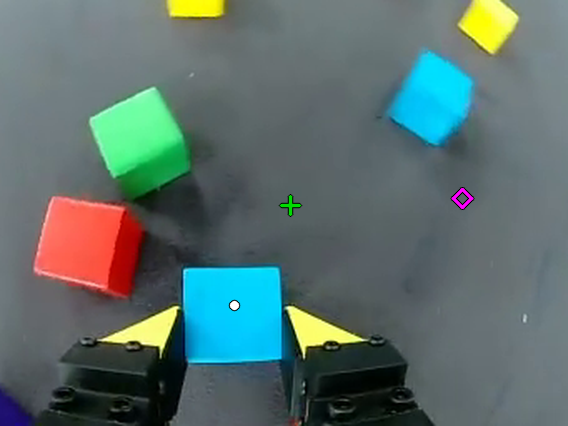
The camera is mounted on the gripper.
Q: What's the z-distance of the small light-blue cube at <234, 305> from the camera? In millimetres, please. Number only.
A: 102
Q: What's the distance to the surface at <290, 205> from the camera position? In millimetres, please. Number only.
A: 153
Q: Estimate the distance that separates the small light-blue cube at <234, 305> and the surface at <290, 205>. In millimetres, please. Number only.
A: 62
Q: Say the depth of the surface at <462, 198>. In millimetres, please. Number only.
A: 166
